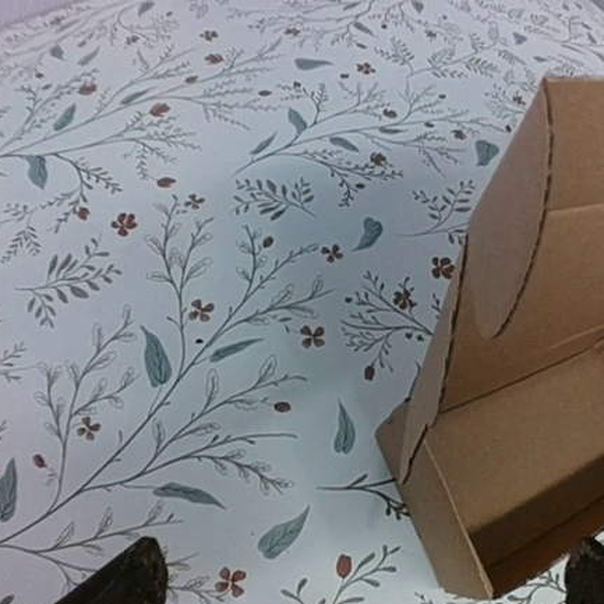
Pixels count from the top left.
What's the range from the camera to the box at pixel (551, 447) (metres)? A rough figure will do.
About 0.25 metres from the camera.

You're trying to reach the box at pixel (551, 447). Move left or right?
Hmm, right.

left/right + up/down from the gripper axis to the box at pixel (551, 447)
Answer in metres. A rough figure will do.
Shift 0.11 metres to the right and 0.08 metres down.

